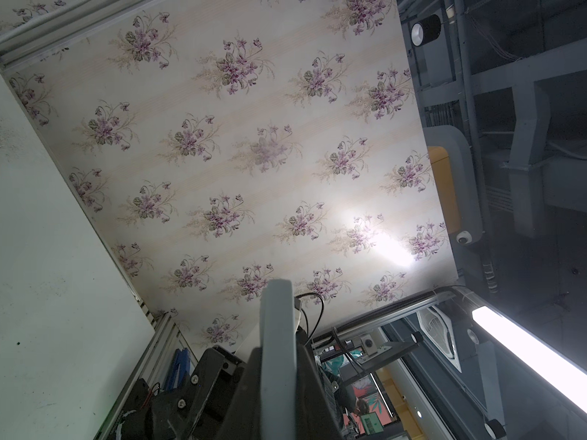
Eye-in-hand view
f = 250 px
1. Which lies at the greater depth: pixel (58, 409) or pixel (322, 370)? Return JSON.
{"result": "pixel (322, 370)"}
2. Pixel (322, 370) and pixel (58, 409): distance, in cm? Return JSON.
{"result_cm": 57.3}
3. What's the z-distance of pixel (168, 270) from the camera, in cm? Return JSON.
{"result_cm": 74.9}
